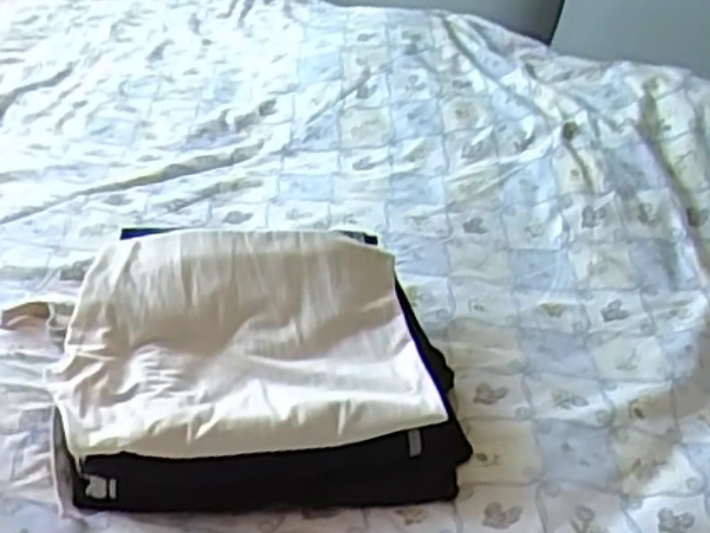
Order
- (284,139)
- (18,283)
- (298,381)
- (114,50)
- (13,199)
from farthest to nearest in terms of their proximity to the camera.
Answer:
(114,50)
(284,139)
(13,199)
(18,283)
(298,381)

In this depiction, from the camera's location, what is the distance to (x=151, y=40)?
5.153 ft

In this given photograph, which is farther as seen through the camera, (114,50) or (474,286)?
(114,50)

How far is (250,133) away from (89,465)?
2.295ft

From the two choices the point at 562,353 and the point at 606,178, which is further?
the point at 606,178

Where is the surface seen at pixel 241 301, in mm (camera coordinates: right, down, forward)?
(-99, 31, 788)

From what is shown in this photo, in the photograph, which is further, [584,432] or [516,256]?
[516,256]

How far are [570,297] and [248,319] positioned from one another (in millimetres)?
404

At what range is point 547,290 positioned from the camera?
40.26 inches

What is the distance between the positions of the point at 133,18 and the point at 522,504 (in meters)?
1.237

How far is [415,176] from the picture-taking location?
1.182m

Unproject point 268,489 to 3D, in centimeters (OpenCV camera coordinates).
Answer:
(-7.0, 17.9, 72.1)

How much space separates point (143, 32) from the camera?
1619mm

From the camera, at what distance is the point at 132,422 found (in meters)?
0.692

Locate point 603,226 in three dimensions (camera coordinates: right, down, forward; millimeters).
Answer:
(300, -48, 1104)

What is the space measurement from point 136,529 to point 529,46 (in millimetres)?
1099

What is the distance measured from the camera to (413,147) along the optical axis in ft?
4.092

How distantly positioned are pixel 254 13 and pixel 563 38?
1.913 ft

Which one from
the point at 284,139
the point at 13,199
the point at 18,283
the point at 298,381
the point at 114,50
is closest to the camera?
the point at 298,381

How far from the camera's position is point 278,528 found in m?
0.716

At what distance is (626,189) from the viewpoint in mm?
1146

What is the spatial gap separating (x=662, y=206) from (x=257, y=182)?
20.13 inches

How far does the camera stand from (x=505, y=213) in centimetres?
113.4
